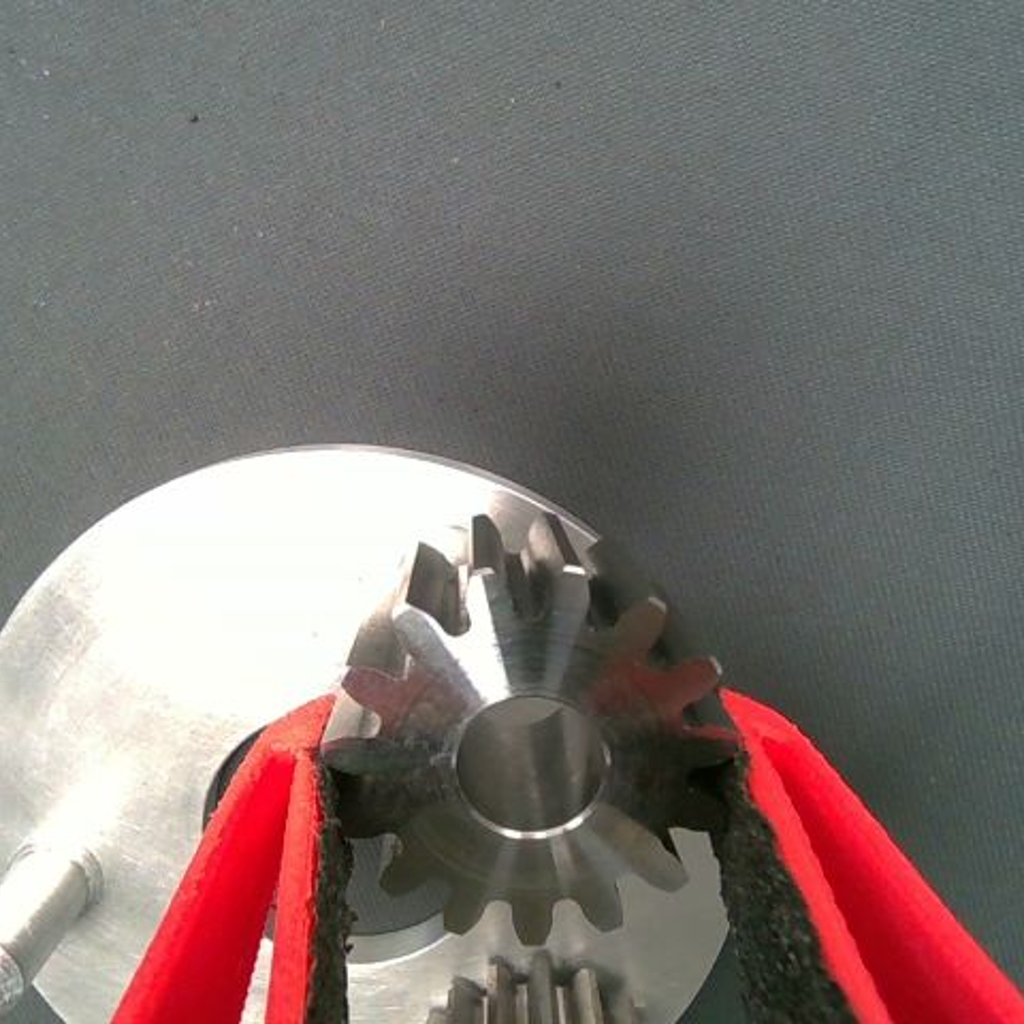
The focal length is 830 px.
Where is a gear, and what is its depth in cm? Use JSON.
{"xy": [574, 694], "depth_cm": 7.8}
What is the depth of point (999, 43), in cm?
11.4
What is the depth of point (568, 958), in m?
0.145
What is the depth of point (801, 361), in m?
0.126
